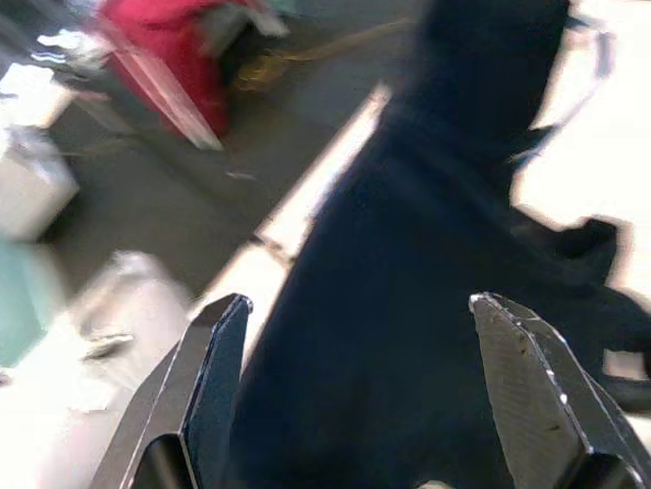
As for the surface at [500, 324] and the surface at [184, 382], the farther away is the surface at [500, 324].
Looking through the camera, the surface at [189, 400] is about 7 cm away.
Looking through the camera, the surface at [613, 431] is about 7 cm away.
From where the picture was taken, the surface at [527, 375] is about 8 cm away.
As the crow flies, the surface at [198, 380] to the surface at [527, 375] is 6 cm.
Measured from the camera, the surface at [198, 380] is 8 cm away.
